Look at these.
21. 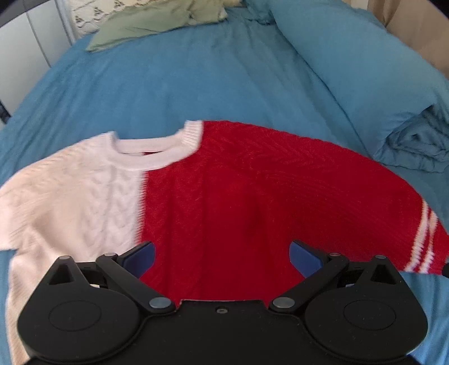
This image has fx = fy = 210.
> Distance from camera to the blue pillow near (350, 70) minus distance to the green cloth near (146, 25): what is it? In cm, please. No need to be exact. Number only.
-34
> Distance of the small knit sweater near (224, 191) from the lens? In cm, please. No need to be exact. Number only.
29
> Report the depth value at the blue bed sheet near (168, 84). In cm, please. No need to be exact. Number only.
45
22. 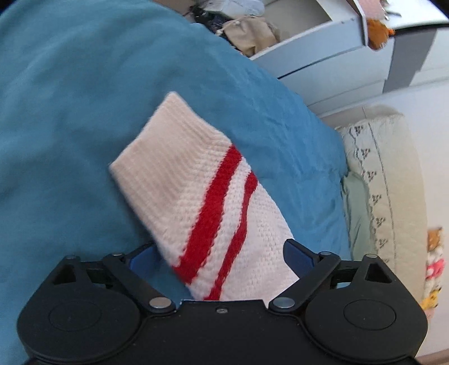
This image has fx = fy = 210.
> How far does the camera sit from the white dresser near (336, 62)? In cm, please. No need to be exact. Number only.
59
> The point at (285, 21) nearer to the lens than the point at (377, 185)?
yes
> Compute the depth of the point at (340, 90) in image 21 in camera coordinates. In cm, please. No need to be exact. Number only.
35
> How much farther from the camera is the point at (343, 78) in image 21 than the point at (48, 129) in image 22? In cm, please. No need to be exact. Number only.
23
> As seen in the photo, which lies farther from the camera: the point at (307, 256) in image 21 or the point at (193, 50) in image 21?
point at (193, 50) in image 21
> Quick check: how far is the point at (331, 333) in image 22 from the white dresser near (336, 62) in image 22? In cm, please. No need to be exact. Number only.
87
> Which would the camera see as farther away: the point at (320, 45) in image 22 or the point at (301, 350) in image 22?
point at (320, 45) in image 22
